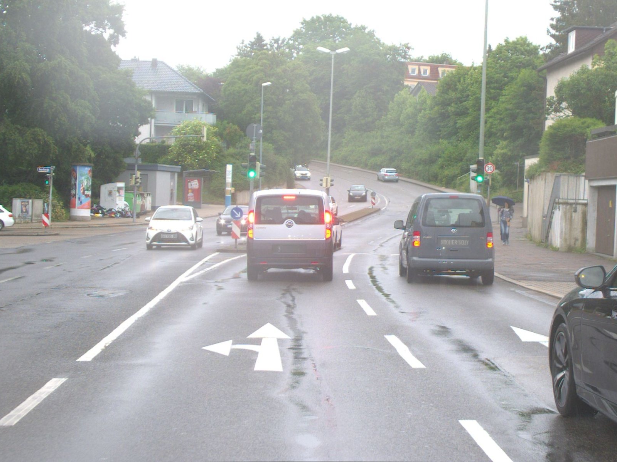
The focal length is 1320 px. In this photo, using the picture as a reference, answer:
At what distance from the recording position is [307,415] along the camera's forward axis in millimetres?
9644

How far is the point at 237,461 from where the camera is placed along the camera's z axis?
7844mm

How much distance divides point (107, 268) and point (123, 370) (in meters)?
18.4

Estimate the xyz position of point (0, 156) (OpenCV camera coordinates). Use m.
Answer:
(-18.36, -4.40, 78.87)

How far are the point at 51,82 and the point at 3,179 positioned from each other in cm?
733

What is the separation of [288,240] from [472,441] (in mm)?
17554

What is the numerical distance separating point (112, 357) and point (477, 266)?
524 inches

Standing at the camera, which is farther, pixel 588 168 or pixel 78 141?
pixel 78 141

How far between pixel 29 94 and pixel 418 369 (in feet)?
216

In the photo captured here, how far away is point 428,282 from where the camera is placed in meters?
25.7

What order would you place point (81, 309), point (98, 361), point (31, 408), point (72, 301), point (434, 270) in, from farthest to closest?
point (434, 270) → point (72, 301) → point (81, 309) → point (98, 361) → point (31, 408)

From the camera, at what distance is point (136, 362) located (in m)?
12.7

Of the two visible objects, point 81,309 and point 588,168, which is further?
point 588,168

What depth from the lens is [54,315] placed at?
17908 millimetres

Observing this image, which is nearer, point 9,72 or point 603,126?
point 603,126

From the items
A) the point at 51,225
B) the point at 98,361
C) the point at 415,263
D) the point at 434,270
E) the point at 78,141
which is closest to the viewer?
the point at 98,361

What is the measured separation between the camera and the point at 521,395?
1102cm

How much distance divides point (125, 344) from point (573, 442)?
6.77 metres

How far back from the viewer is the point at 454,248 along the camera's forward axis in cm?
2557

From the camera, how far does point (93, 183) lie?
78635mm

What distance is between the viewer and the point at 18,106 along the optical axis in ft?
257

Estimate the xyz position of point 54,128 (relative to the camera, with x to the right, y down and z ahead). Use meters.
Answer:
(-14.40, -5.81, 75.01)

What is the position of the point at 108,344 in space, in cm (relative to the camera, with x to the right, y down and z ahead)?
(-215, 122, 1427)
